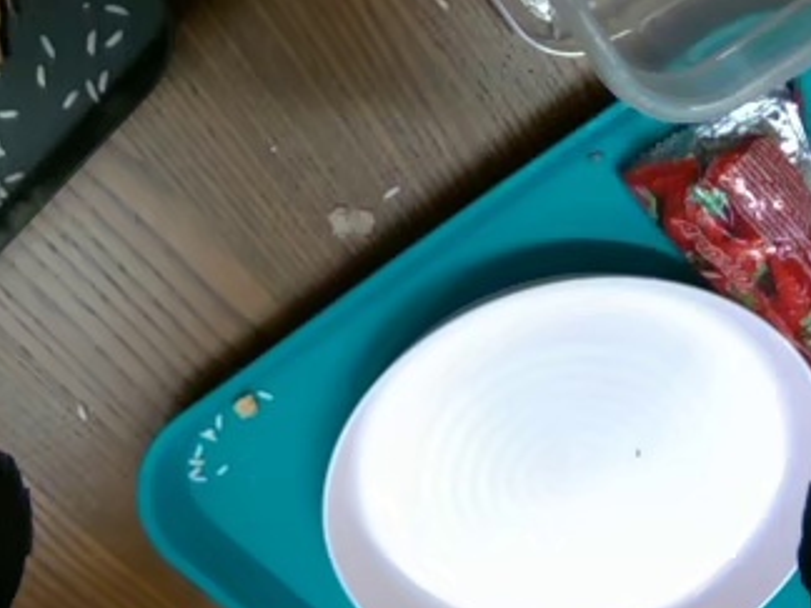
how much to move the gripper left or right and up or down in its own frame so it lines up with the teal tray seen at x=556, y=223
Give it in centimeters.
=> 4.7 cm to the right, 5.3 cm down.
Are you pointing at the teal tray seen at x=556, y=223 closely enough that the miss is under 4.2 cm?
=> No.
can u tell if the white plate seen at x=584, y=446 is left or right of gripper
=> Right.
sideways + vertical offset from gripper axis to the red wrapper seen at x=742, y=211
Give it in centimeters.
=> 9.9 cm to the right, 3.7 cm down.
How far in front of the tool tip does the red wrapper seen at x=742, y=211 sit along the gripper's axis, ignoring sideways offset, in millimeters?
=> 151 mm.
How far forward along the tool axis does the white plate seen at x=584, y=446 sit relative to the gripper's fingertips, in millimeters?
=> 162 mm.
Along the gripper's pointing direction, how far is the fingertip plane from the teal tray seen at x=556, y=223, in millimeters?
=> 173 mm.
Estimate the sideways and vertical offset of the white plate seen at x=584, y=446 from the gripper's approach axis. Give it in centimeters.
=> 6.2 cm to the right, 14.1 cm down.
